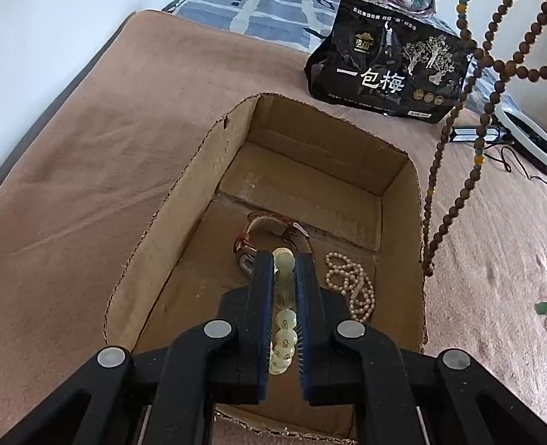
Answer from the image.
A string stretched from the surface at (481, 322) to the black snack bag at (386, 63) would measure 0.35 m.
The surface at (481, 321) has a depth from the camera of 0.29 m.
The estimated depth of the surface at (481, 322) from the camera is 0.29 m.
